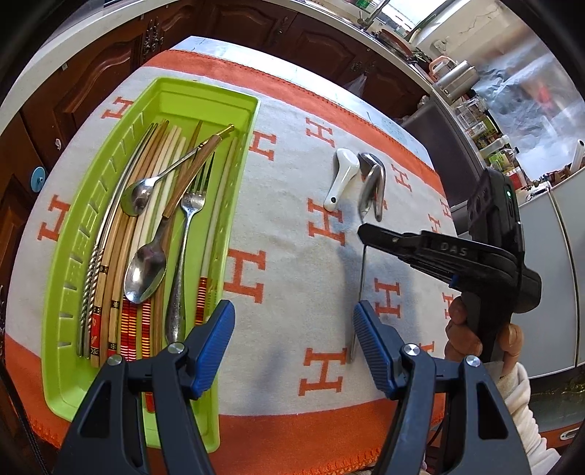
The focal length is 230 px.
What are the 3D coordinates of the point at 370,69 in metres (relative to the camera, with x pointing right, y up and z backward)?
(0.349, 0.787, -0.715)

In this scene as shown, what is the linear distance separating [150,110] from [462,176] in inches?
37.48

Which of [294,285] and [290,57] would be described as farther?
[290,57]

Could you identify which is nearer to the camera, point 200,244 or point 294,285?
point 200,244

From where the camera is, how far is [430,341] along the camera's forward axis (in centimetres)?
26.1

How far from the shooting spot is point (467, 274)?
141 millimetres

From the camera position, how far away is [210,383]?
75 millimetres

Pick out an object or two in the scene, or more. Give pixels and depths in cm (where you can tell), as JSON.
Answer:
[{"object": "green tray", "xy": [55, 278]}, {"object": "fork", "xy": [182, 255], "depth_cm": 15.7}]

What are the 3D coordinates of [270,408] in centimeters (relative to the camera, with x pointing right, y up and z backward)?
(-1.7, -13.2, -15.0)

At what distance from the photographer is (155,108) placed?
0.173m

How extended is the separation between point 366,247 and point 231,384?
200 mm

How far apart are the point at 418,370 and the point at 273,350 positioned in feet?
0.427

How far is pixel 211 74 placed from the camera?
9.52 inches

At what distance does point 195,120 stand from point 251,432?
1.010 feet

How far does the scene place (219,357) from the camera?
0.090m

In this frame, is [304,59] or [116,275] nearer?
[116,275]

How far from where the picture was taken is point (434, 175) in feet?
1.494

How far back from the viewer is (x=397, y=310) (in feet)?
0.806
